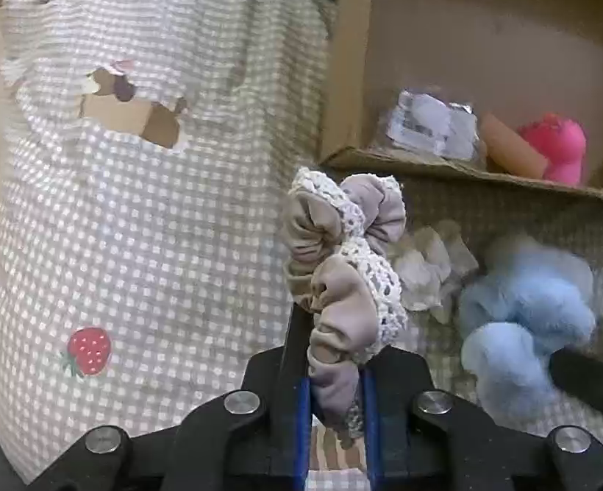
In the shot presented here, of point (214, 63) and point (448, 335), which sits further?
point (214, 63)

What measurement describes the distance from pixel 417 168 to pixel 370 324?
11.1 cm

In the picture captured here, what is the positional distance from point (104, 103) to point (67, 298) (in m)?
0.118

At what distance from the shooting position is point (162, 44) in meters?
0.262

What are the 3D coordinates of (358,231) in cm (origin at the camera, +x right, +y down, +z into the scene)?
(1.3, -0.3, 10.6)

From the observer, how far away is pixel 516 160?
0.248m

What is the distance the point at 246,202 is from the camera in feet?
0.761

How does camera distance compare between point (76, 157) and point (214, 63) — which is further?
point (214, 63)

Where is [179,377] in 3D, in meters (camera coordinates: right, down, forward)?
(-0.060, 0.065, 0.211)

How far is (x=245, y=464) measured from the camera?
0.243ft

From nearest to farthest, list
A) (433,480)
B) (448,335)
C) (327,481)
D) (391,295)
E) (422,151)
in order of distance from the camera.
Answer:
(433,480) < (391,295) < (327,481) < (448,335) < (422,151)

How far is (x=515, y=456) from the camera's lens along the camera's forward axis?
0.067m

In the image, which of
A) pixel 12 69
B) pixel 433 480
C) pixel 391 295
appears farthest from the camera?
pixel 12 69

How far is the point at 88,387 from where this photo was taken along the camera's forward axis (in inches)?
7.87

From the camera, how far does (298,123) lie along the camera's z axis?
254 millimetres

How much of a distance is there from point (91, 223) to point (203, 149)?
0.246 ft

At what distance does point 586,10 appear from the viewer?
0.861 feet

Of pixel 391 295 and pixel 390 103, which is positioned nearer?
pixel 391 295

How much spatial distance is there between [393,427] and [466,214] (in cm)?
18.8

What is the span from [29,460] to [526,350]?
0.254 meters

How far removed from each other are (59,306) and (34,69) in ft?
0.600

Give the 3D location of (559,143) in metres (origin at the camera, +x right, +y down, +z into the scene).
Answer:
(0.154, -0.059, 0.235)

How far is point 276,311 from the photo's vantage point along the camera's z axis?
0.717 feet
